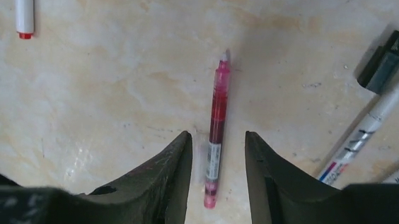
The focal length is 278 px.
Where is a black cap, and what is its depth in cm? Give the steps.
Location: (383, 61)
Opposite edges: (373, 52), (397, 69)
Apparent size = √((397 - 373)² + (69 - 52)²) = 29 px
Real size ≈ 1.6 cm
Depth = focal length × real size / apparent size = 278 × 1.6 / 29 = 15.3 cm
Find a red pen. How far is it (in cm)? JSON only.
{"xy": [218, 97], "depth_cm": 17.9}
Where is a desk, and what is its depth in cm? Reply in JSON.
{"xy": [106, 68], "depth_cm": 19.4}
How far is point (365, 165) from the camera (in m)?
0.181
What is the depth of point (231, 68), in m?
0.176
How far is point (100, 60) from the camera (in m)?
0.193
